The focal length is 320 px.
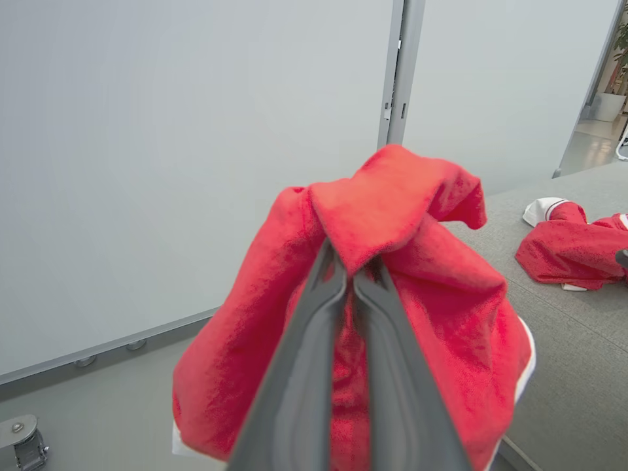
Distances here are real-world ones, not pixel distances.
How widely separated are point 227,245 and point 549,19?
1082mm

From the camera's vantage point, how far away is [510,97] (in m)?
0.91

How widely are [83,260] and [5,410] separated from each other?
0.33 meters

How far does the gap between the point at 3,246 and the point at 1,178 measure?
10.5 centimetres

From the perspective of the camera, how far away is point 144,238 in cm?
58.7

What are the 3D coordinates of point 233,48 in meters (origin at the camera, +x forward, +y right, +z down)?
(0.508, -0.127, -0.300)

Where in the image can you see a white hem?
[530, 366]

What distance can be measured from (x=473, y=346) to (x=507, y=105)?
106.8 centimetres

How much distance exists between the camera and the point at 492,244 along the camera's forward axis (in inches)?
18.91

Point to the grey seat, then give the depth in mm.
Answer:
(607,366), 331 mm

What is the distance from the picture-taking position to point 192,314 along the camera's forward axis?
71.3cm

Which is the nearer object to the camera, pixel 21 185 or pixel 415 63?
pixel 21 185

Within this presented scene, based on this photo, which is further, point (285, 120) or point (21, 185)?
point (285, 120)

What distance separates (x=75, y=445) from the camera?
0.55 meters

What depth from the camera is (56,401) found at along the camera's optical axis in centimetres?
61.1

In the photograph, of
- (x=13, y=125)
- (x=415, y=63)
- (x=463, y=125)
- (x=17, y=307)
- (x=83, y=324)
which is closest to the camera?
(x=13, y=125)

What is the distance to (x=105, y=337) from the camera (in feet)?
2.09

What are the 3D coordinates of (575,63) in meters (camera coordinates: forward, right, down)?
(0.996, 0.907, -0.599)

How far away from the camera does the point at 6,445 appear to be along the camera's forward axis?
1.596 feet
